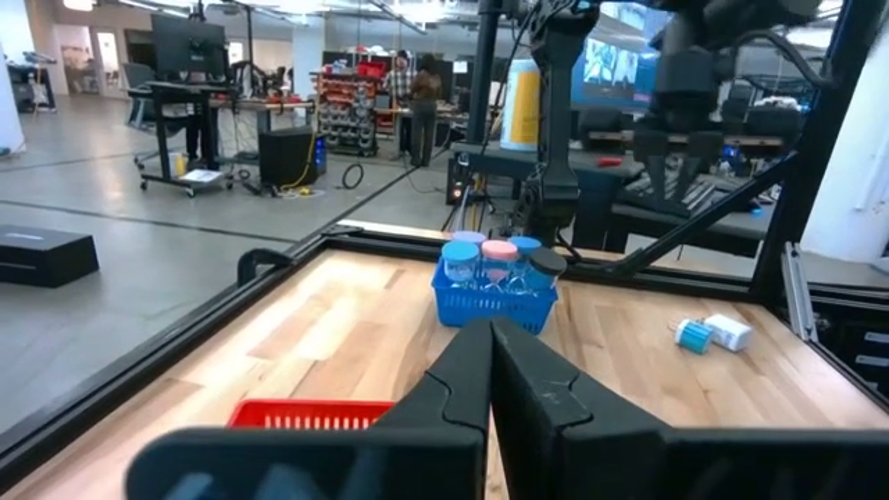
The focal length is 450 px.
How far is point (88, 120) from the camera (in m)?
5.251
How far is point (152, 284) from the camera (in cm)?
238.3
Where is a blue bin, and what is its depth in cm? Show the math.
Pixel: (464, 304)
Endpoints: (435, 291), (546, 318)
Size in the image = sqrt((546 - 435)**2 + (318 - 291)**2) = 114 px
Real size ~ 13.8 cm
Distance from the camera = focal length * real size / size in the image = 450 * 13.8 / 114 = 54.5 cm
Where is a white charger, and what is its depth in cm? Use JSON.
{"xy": [732, 332], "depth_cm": 55.5}
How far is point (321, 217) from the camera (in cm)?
369.4
